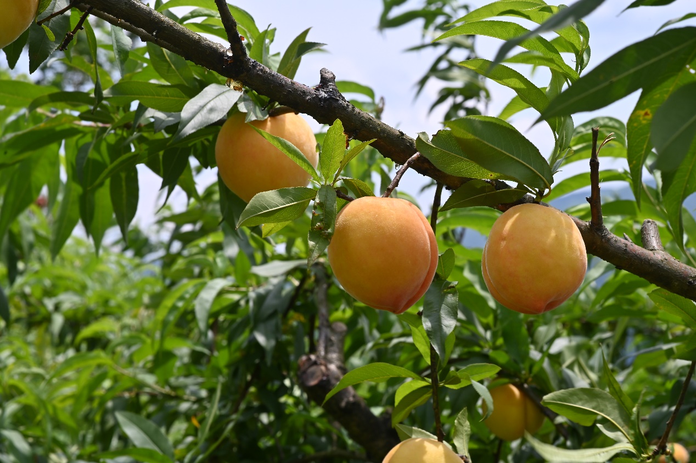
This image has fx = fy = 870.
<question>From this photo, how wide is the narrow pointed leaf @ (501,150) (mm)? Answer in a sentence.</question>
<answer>My estimate is 29 mm.</answer>
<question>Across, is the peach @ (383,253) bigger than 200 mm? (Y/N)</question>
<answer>N.</answer>
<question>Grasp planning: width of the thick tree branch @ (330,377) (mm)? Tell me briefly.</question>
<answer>Probably around 43 mm.</answer>
